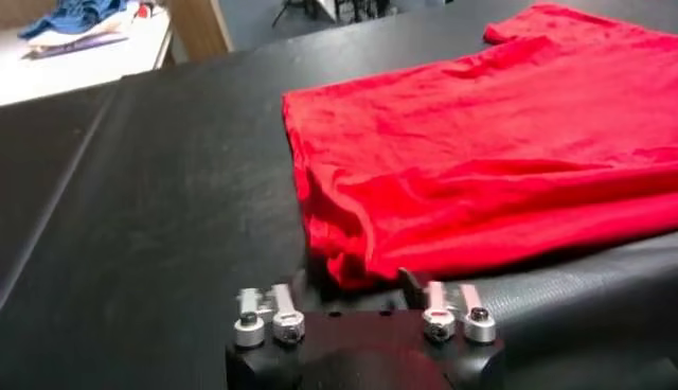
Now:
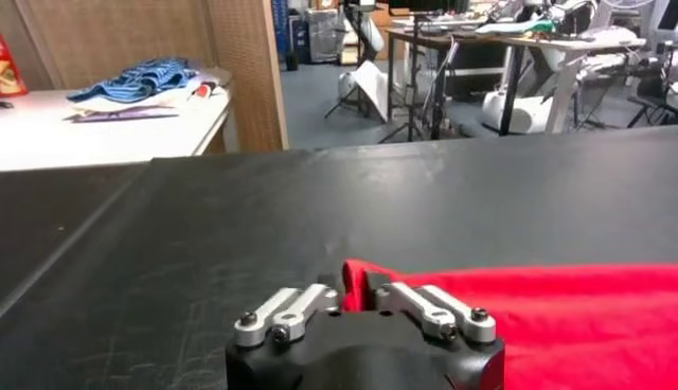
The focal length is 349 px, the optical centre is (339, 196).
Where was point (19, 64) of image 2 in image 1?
out of view
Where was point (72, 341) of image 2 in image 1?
[121, 180]
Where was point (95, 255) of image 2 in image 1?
[111, 142]
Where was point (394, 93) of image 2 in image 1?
out of view
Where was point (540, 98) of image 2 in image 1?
out of view
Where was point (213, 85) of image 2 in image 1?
[151, 5]
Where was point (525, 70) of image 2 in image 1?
out of view
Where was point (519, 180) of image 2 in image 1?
[404, 47]
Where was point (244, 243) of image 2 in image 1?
[210, 117]
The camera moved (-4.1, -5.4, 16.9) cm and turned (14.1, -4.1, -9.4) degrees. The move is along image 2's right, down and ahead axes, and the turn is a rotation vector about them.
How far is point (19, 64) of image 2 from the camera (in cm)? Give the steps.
Same point in image 1: out of view, so can't triangulate
Estimated depth ≈ 100.5 cm
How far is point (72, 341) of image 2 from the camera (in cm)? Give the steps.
Same point in image 1: (121, 180)
Lens distortion: small
With the camera's turn undone = (121, 180) rotated by (-14.1, 4.1, 9.4) degrees = (151, 233)
Disparity in y = 233 - 341 = -108 px
Pixels from centre = 233 - 196 = 37 px
Depth = (focal length · move down - pixels from centre · move ahead) / disparity = (349 · (-5.4) - 37 · 16.9) / (-108) = (-1884.6 - 625.3) / (-108) = -2509.9 / (-108) = 23.2 cm
